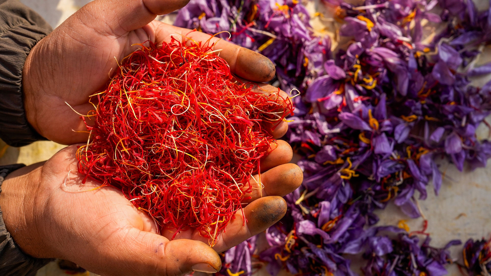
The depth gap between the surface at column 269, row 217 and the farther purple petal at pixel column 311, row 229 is 2.4 inches.
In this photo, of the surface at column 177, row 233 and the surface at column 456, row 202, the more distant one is the surface at column 456, row 202.
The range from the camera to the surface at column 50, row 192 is 9.9 inches.
